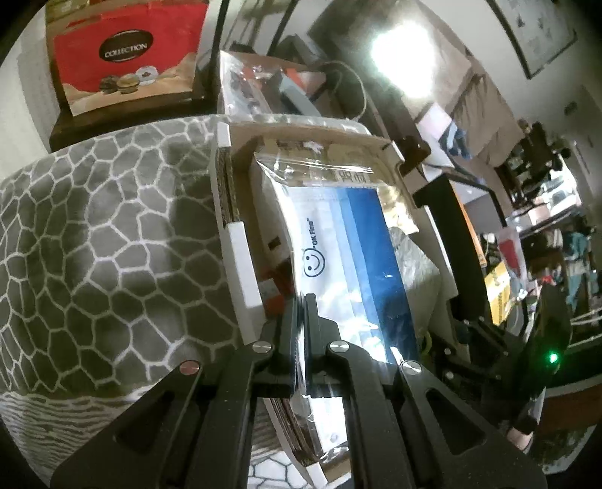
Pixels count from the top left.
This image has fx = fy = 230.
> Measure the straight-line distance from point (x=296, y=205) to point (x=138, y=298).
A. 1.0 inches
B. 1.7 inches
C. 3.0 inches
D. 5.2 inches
D.
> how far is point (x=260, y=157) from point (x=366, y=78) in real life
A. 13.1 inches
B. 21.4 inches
B.
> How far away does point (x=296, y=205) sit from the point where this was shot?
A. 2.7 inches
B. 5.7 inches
B.
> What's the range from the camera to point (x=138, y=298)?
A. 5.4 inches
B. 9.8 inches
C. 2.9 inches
A.
